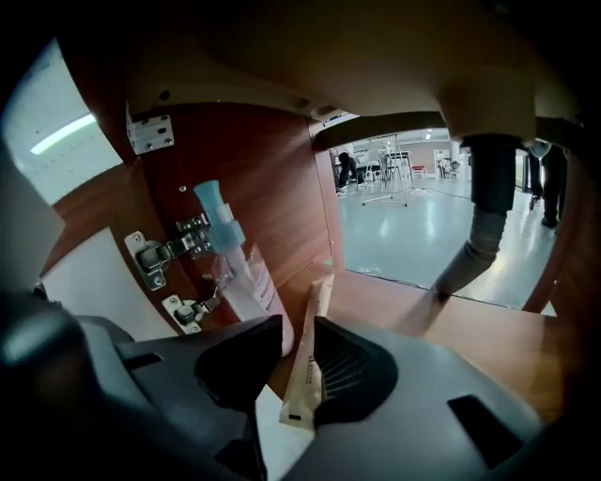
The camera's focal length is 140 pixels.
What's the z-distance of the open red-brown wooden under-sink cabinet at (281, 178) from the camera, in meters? 0.24 meters
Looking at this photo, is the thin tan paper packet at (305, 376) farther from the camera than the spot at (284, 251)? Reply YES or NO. NO
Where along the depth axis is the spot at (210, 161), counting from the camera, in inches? 6 inches
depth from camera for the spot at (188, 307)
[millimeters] 135 millimeters
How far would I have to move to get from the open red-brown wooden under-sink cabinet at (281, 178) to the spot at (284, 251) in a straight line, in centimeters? 13 centimeters
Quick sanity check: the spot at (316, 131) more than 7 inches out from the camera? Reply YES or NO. YES
